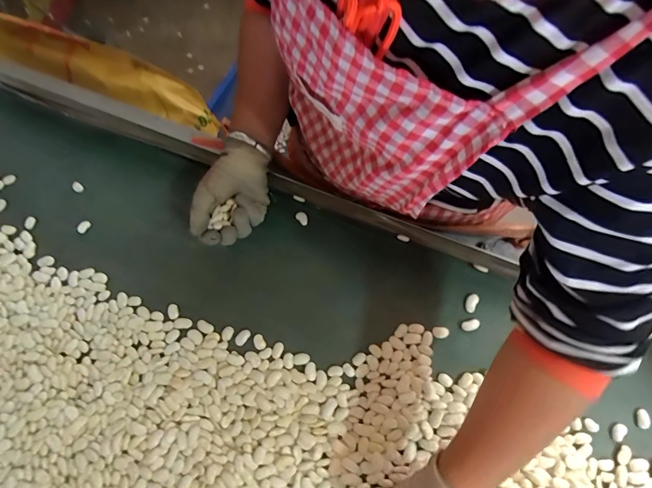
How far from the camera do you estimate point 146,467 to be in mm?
421

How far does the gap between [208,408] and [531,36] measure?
1.561 feet

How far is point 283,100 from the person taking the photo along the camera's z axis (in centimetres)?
46.5

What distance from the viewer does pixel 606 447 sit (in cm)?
43.7

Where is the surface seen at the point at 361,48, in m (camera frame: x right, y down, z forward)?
(0.023, -0.124, 0.233)

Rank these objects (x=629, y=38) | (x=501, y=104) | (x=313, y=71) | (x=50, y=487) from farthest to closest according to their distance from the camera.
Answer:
(x=50, y=487)
(x=313, y=71)
(x=501, y=104)
(x=629, y=38)

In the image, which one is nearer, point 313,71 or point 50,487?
point 313,71

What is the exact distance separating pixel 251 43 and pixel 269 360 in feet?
1.295

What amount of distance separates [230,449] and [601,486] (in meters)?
0.433

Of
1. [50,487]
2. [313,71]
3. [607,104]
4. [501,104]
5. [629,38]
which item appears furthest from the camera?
[50,487]

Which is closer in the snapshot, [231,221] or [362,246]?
[231,221]

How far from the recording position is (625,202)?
0.662ft

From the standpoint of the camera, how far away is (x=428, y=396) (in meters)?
0.454

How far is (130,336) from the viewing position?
48.3 centimetres

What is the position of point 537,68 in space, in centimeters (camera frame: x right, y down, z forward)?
(11.2, -9.3, 19.5)

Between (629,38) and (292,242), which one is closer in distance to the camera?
(629,38)

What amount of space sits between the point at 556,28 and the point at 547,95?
31 mm

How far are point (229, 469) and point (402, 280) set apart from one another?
32.3cm

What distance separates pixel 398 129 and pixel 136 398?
0.442 meters

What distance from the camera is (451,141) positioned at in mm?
248

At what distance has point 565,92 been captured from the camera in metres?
0.188

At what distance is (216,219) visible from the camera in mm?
456

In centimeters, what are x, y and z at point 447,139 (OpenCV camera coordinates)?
(8.2, -7.0, 24.8)
